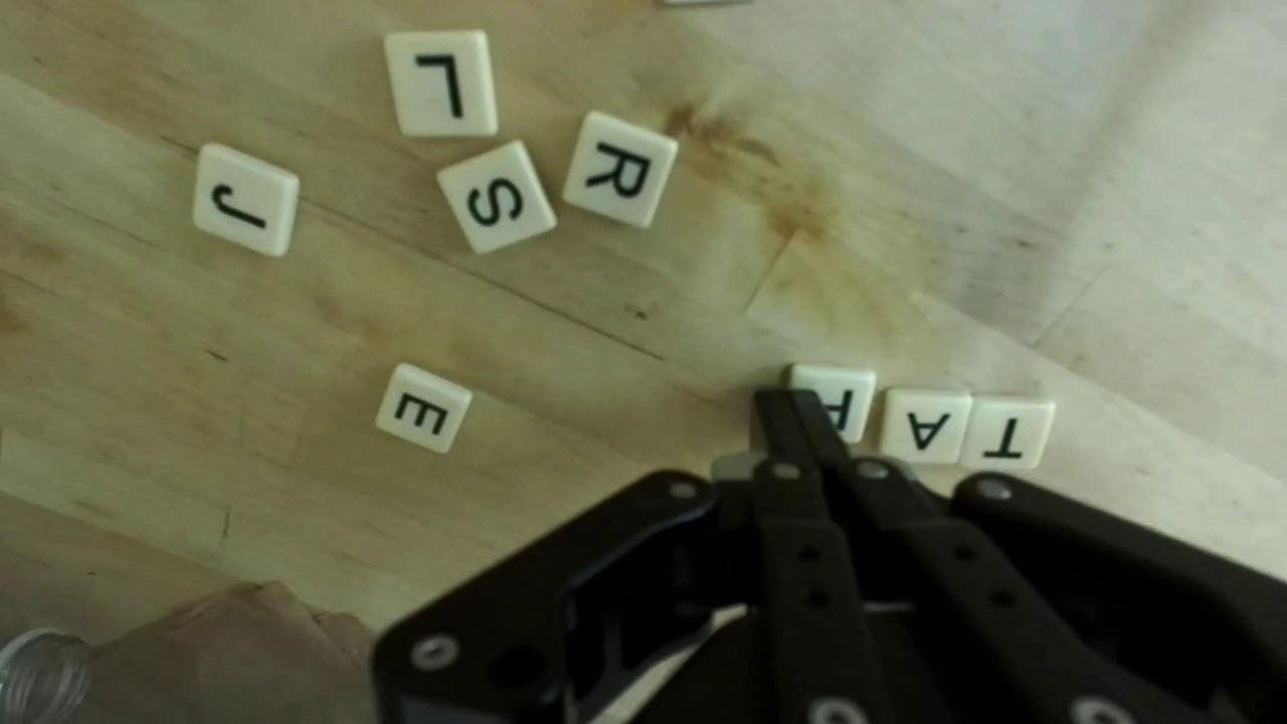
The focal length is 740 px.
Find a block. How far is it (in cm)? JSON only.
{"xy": [623, 157], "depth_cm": 14.4}
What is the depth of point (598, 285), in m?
0.16
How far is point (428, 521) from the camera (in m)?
0.20
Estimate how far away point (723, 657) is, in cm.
8.7
